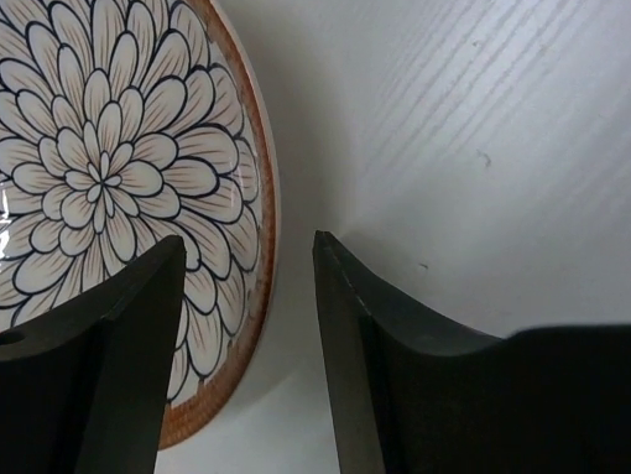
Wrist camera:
Ignoring sideways offset, the plate @ (88, 115) is ahead of the fingertips along the approach axis by 73 millimeters.
Compared with the jaws, the plate @ (88, 115) is off to the left.
